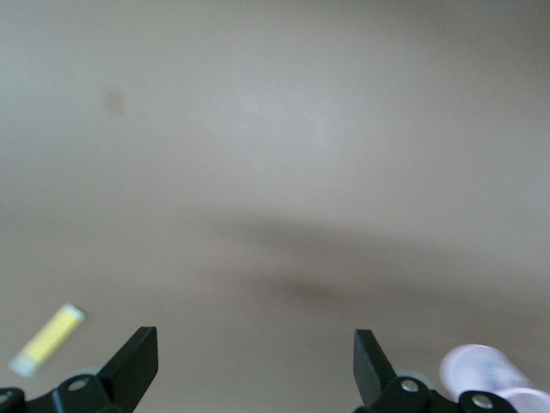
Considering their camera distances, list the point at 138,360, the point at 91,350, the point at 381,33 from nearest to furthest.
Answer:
the point at 138,360
the point at 381,33
the point at 91,350

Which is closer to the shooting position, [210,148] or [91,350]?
[210,148]

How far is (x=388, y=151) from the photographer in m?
0.419

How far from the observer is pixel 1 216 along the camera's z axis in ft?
1.546

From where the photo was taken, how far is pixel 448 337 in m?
0.444

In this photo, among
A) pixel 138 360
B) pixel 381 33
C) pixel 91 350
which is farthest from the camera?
pixel 91 350

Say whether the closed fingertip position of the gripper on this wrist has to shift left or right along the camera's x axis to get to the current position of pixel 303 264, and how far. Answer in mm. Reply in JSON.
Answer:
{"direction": "right", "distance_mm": 45}

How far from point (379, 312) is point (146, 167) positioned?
0.369 metres

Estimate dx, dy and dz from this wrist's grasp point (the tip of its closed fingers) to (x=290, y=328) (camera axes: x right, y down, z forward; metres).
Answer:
(0.027, 0.101, 0.295)

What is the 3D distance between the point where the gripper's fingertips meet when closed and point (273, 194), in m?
0.286

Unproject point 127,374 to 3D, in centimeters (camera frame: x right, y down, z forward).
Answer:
(-5.5, 6.0, 12.1)

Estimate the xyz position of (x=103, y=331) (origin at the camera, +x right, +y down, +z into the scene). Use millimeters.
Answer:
(-254, 177, 482)

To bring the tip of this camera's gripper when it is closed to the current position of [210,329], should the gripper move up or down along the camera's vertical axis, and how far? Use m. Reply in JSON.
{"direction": "down", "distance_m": 0.107}

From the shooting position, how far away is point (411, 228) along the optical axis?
0.429 metres

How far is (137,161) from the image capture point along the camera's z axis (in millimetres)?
446

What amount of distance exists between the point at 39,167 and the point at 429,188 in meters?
0.525

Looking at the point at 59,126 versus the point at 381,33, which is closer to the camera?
the point at 381,33

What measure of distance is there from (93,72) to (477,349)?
0.625m

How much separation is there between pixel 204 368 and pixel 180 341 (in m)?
0.053

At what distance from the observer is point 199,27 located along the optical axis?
0.417 meters

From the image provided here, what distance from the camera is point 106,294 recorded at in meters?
0.474

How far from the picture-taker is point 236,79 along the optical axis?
1.385ft

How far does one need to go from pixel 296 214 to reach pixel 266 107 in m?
0.143

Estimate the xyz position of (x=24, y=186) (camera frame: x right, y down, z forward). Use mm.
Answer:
(-355, -34, 463)

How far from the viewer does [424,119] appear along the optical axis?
1.348 ft

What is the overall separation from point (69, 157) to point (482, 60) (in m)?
0.546

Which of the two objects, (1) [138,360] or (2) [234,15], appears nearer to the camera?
(1) [138,360]
